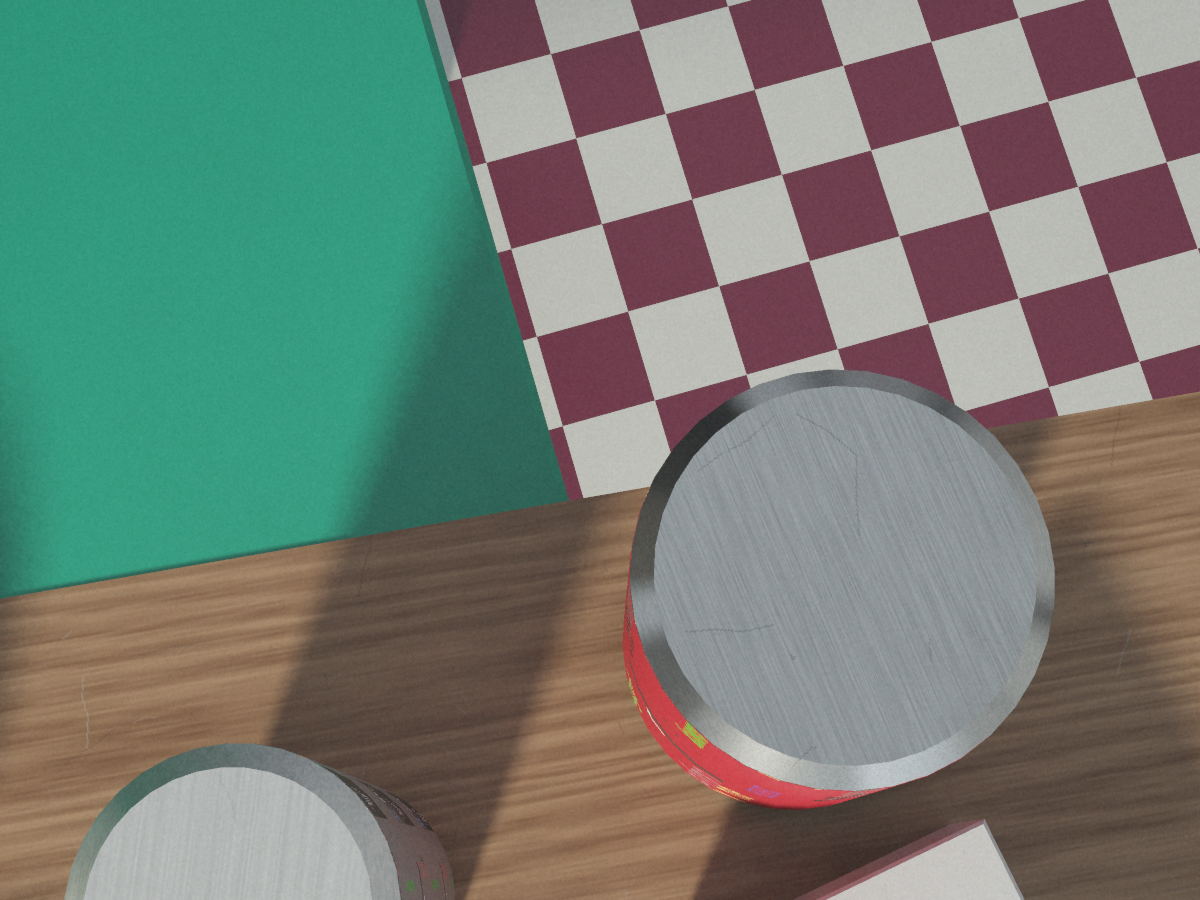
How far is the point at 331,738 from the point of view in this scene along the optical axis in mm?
458

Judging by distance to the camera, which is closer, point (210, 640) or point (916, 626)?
point (916, 626)

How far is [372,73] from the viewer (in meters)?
0.490

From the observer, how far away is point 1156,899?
1.479 ft

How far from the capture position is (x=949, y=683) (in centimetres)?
35.0

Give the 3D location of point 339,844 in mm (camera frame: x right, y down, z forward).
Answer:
(-41, 62, 321)

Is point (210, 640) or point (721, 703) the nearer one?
point (721, 703)

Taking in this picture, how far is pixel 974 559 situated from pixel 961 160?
992 mm

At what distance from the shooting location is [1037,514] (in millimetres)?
359

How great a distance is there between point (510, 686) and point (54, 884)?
10.9 centimetres

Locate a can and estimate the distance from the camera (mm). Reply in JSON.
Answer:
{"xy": [833, 590], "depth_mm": 354}

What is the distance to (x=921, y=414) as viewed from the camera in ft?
1.181

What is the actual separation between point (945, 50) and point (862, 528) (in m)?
1.023

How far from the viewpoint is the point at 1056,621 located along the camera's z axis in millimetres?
463

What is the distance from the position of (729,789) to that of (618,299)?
88.2 cm

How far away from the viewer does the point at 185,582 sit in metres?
0.465

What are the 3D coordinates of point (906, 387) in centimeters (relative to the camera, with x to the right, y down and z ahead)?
(5.4, -1.1, 36.3)

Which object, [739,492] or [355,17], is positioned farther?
[355,17]
